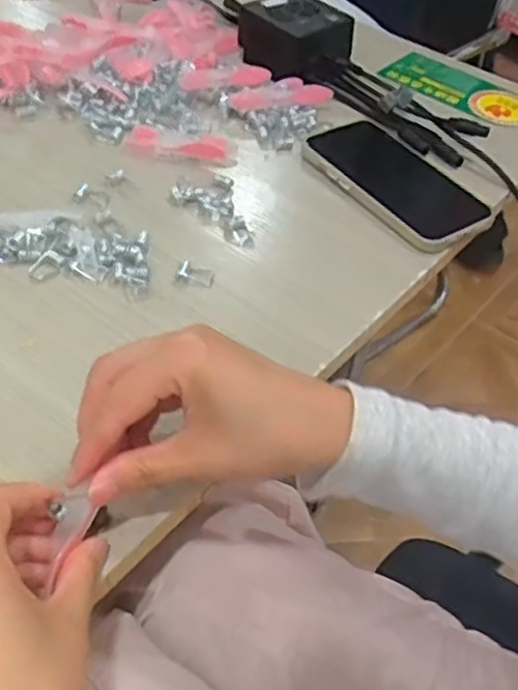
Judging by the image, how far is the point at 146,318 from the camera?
1.348ft

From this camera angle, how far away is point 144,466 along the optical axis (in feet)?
0.966

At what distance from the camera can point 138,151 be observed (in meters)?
0.521

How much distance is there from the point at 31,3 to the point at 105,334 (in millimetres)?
446

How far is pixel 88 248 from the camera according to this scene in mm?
438

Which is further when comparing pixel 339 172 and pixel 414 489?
pixel 339 172

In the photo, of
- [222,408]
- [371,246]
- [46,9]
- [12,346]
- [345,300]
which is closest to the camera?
[222,408]

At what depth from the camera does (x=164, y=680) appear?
0.333 m

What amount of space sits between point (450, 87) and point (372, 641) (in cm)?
49.1

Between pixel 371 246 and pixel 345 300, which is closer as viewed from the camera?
pixel 345 300

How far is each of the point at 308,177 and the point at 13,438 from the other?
29.0cm

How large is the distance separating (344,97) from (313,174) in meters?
0.112

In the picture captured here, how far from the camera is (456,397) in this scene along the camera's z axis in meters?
1.281

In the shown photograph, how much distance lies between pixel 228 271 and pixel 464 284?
1187mm

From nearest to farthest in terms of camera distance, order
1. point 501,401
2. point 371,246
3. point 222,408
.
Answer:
point 222,408
point 371,246
point 501,401

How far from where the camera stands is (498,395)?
51.09 inches

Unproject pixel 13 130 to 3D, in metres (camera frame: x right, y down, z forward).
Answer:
(-0.183, -0.161, 0.541)

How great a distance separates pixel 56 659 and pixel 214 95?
46.7cm

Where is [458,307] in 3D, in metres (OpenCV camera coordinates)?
(0.424, -0.079, 1.455)

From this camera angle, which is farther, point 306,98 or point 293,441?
point 306,98

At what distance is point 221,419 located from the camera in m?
0.284

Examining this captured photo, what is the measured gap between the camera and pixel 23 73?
558mm

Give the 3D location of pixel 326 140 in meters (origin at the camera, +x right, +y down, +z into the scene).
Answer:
(0.052, -0.155, 0.533)
